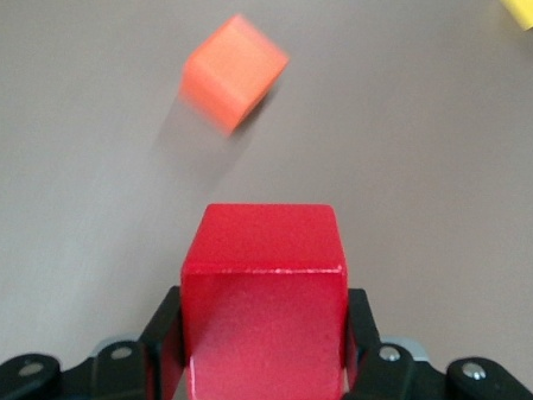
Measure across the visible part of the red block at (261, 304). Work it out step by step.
Physical size ≈ 4.8 cm
Edge pixels: (182, 304), (347, 304)
Apparent size = 347 − 182 = 165 px
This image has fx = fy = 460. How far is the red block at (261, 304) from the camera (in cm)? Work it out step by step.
Depth = focal length × physical size / apparent size = 460 × 4.8 / 165 = 13.4 cm
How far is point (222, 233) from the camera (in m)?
0.153
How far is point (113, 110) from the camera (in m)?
0.320
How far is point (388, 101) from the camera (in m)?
0.398
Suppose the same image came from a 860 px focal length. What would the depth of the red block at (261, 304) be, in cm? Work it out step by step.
Depth = focal length × physical size / apparent size = 860 × 4.8 / 165 = 25.0 cm
